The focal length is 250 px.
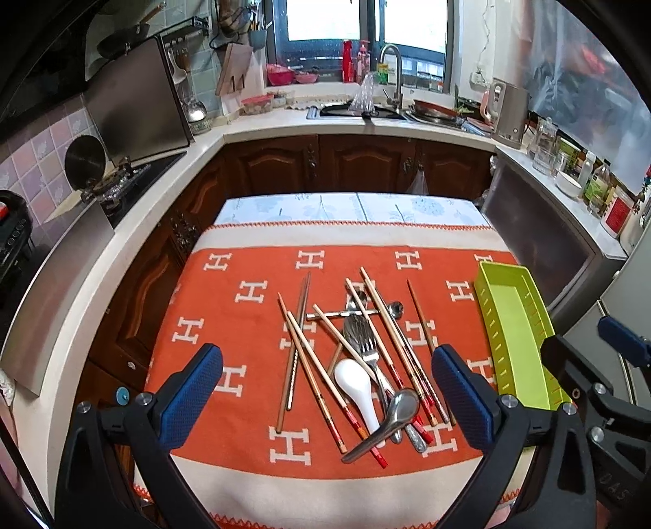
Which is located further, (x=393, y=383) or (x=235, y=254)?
(x=235, y=254)

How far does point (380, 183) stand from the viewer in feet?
3.051

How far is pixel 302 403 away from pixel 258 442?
0.241 feet

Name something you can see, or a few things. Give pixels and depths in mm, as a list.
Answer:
- sink (366, 112): 828 mm
- white ceramic spoon (356, 387): 272 mm
- stove (134, 179): 528 mm
- orange cloth (244, 326): 349 mm
- metal fork (364, 346): 310 mm
- empty lime-green tray (513, 326): 327 mm

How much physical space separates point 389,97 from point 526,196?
816mm

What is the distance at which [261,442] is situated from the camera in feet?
0.787

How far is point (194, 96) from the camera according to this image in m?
0.745

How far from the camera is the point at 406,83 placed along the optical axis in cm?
105.0

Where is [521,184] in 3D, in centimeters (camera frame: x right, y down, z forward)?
(71.7, -33.3, 65.7)

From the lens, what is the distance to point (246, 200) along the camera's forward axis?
601mm

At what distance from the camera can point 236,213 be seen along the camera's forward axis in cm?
55.8

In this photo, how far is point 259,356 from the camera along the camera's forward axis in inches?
12.52

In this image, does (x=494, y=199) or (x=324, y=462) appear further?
(x=494, y=199)

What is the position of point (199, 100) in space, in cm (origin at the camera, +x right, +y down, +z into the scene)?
(-52.8, -74.2, 76.5)

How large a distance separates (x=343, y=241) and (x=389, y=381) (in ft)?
0.893

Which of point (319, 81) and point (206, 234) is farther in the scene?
point (319, 81)

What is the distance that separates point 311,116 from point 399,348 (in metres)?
0.898

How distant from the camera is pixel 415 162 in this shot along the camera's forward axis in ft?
2.810
